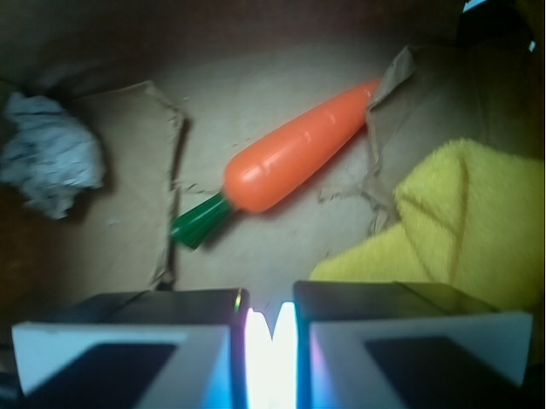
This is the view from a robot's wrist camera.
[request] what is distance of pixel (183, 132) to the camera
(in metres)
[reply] Approximately 0.166 metres.
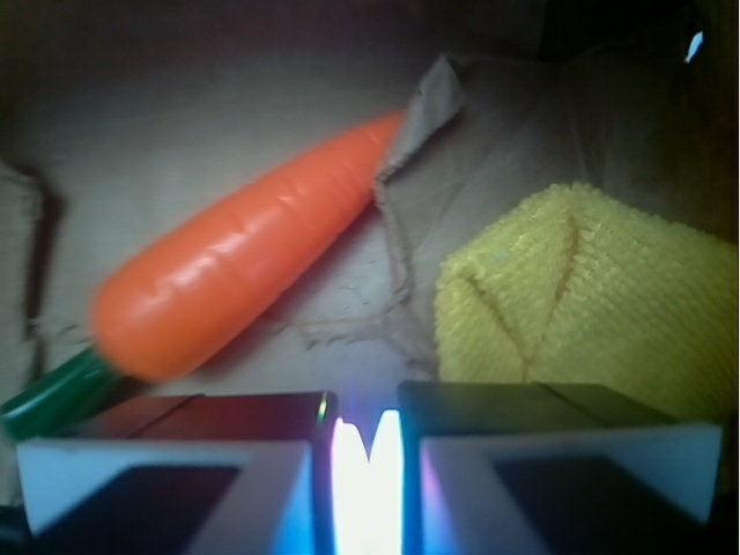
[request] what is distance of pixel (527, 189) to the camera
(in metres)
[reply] Approximately 0.099 metres.
